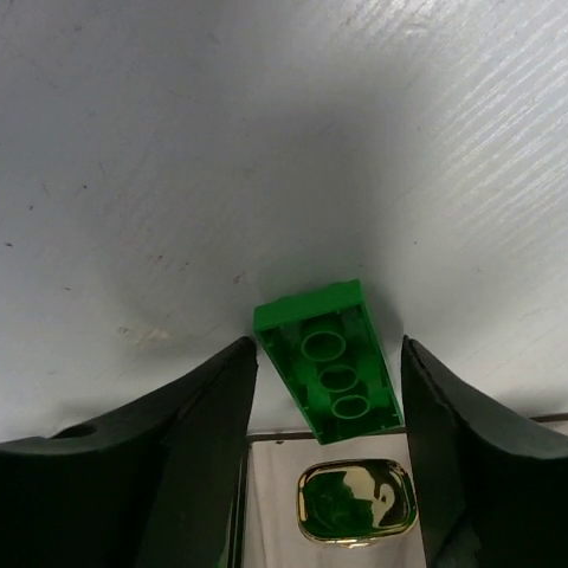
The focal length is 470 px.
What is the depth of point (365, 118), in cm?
10.5
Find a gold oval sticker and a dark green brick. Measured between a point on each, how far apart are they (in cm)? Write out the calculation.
Gold oval sticker: pixel (355, 503), depth ≈ 14.8 cm
Dark green brick: pixel (328, 367), depth ≈ 14.2 cm
Offset in the image plane ≈ 4.6 cm
Depth offset = 14.8 − 14.2 = 0.6 cm
Total distance = √(offset in the image plane² + depth offset²) = √(4.6² + 0.6²) = 4.6 cm
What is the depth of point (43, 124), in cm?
9.9
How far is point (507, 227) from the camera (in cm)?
12.9
